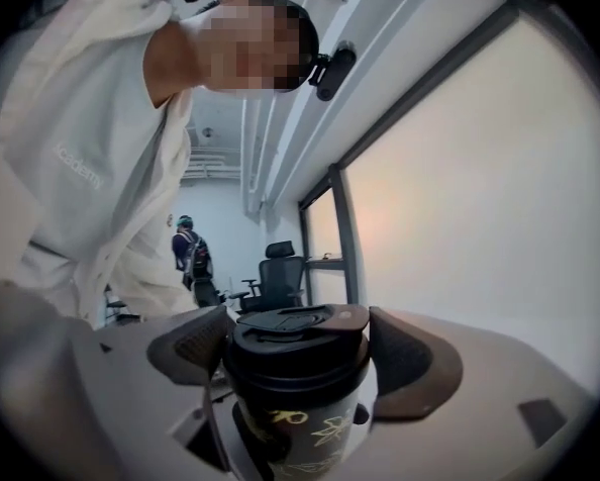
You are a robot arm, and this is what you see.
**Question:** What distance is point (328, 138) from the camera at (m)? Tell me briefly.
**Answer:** Approximately 1.07 m.

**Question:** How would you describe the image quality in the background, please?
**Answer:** Slightly soft, with fisheye distortion.

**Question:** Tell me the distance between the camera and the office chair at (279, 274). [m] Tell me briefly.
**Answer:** Maybe 1.66 m.

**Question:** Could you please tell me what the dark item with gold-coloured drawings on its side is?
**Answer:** It is a drinking cup with a black lid.

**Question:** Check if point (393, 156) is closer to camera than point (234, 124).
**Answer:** Yes.

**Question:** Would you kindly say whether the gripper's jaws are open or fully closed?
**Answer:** The jaws are open, with an object between them.

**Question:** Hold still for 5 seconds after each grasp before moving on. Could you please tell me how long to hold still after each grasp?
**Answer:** You should hold still for 5 seconds after each grasp.

